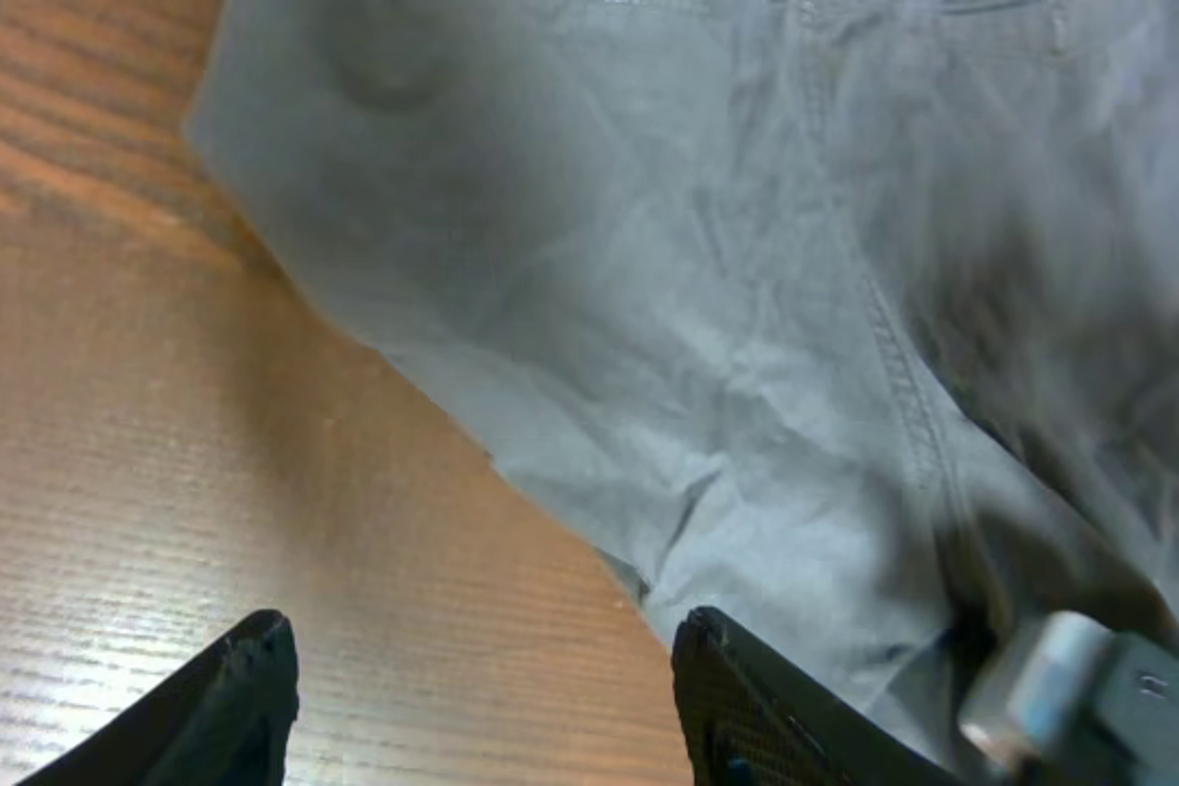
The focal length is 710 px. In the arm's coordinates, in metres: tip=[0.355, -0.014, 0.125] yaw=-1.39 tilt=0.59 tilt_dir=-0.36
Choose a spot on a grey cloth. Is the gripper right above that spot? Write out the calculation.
Grey cloth: pixel (752, 241)
Spot straight below the gripper: (341, 517)
Error right in the image ≈ 0.152 m
Error up in the image ≈ 0.101 m
Image right, in the arm's axes = (cos(yaw), sin(yaw)) = (cos(-1.39), sin(-1.39)) = (0.180, -0.984)
Image up, in the arm's axes = (-sin(yaw), cos(yaw)) = (0.984, 0.180)
Move = error right · image right + error up · image up = 0.152 · (0.180, -0.984) + 0.101 · (0.984, 0.180) = (0.127, -0.131) m
Target = tip + move = (0.355, -0.014) + (0.127, -0.131) = (0.482, -0.145) m
Distance to move = √(0.127² + (-0.131)²) = 0.182 m
Lined up (within 0.02 m)? 0.182 ≥ 0.02, so no
